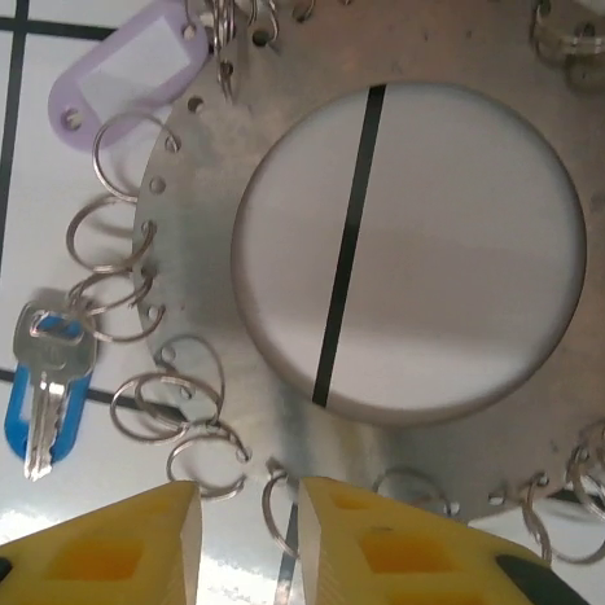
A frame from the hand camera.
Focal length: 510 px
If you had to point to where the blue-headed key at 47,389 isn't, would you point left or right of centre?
right
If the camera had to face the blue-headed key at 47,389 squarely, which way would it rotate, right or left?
left
